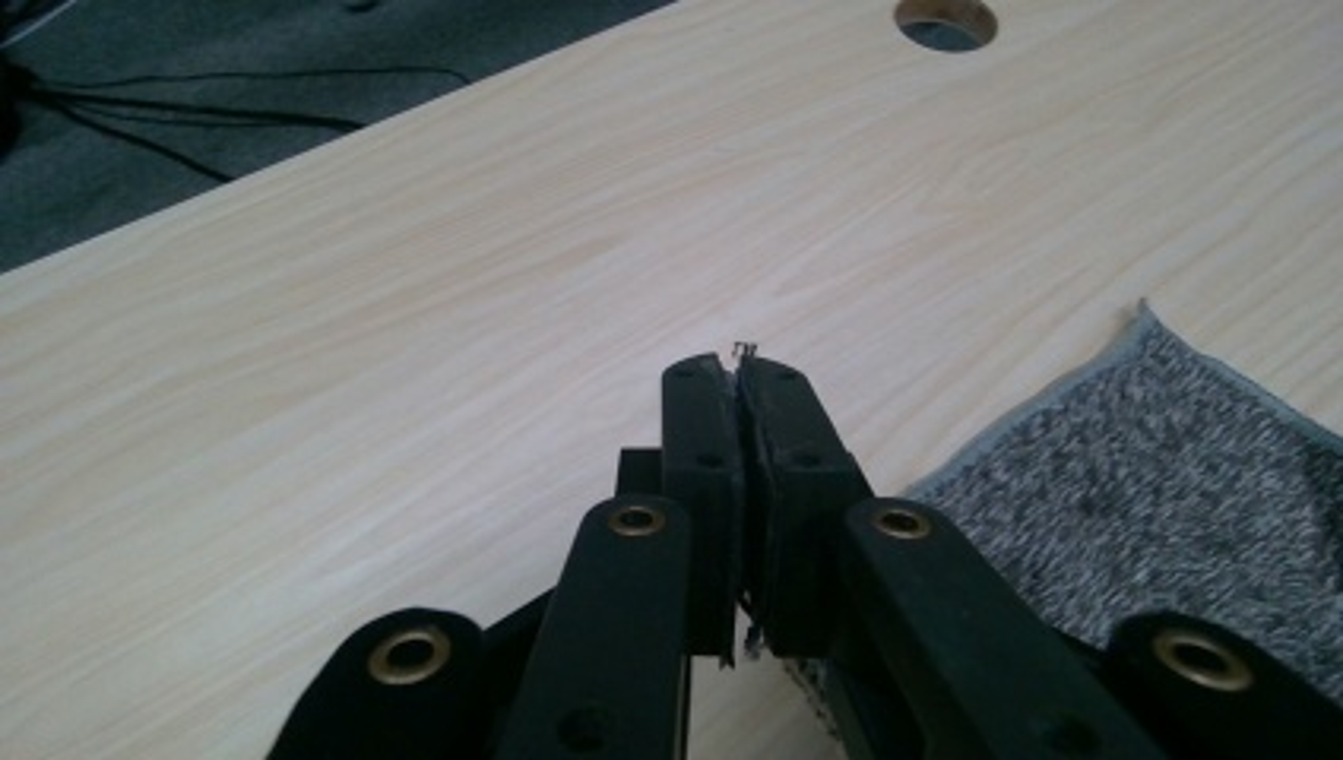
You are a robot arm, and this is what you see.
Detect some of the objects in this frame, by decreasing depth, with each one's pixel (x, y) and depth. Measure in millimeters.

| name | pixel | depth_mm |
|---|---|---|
| gray cloth | [61, 185] | 1163 |
| gray cloth | [1154, 473] | 220 |

